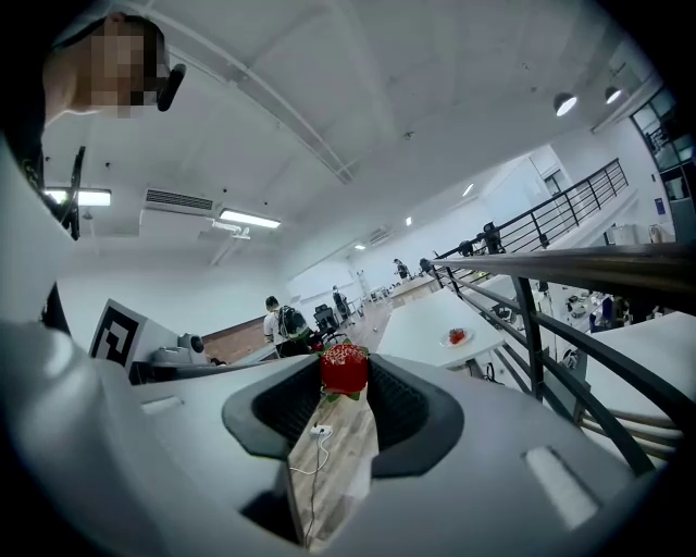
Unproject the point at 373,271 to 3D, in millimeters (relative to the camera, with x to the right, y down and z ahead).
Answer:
(1112, -103, 6754)

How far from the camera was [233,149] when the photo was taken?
157.5cm

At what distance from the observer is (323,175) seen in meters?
2.958

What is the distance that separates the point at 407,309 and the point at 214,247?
12.826ft

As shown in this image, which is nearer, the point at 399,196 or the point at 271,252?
the point at 399,196

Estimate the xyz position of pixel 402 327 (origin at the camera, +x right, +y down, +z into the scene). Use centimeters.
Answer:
(39.5, 38.3, 108.6)

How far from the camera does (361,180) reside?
10.808 ft

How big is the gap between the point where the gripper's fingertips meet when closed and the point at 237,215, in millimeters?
2698

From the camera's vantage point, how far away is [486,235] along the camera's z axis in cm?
268.2

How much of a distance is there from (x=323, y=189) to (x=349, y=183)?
1.982ft

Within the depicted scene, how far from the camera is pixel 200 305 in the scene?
240.2cm

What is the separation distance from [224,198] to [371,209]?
9.320ft

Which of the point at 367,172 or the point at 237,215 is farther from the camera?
the point at 367,172

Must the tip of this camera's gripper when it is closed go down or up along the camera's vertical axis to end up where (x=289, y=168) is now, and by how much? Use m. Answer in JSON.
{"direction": "up", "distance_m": 1.853}

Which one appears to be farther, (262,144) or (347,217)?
(347,217)

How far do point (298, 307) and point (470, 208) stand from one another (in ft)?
24.703

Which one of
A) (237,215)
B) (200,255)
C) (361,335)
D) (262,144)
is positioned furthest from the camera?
(361,335)

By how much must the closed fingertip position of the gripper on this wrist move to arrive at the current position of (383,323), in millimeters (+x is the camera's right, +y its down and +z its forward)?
(976, 1276, 4077)

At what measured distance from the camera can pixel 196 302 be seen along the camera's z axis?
7.695 feet

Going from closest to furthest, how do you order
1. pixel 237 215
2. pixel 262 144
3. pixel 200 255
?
pixel 262 144, pixel 237 215, pixel 200 255

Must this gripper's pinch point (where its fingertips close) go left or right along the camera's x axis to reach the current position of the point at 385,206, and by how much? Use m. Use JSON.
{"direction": "right", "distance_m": 0.828}

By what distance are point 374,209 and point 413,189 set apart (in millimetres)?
925

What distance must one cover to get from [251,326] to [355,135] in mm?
4289

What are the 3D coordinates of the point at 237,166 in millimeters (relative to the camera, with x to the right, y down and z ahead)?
(-1589, -1555, 1853)

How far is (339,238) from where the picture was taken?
373.8 centimetres

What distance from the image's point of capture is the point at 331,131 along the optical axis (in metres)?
2.063

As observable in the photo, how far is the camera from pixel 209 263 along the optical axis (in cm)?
280.7
